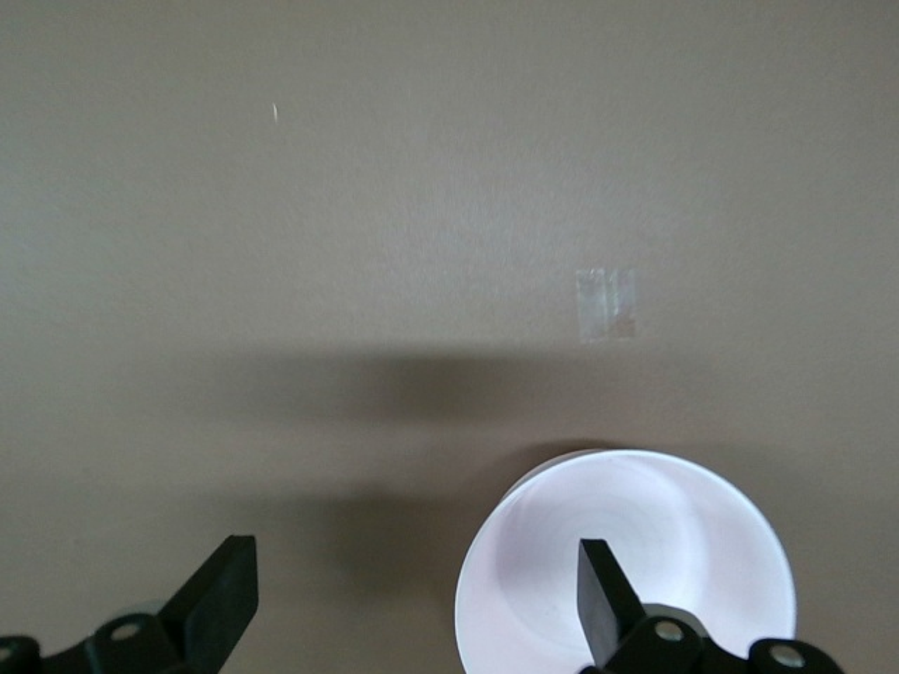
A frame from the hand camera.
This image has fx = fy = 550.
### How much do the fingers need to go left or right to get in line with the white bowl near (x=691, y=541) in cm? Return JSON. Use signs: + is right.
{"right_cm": 11.1}

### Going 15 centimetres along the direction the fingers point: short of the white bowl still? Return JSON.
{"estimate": false}

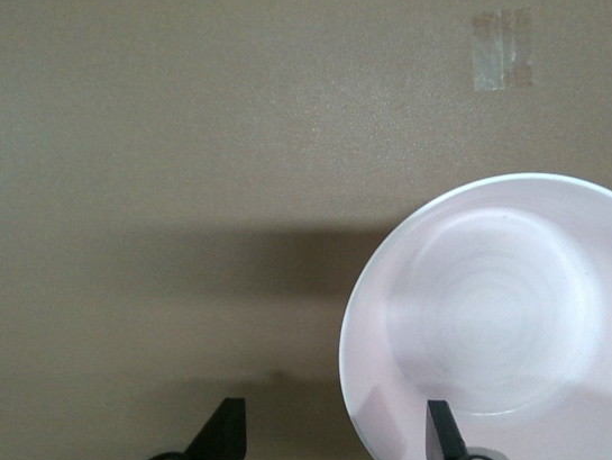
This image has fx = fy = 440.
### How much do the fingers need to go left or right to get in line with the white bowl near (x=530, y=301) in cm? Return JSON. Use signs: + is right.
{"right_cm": 8.0}

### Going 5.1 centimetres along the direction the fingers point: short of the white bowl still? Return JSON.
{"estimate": false}

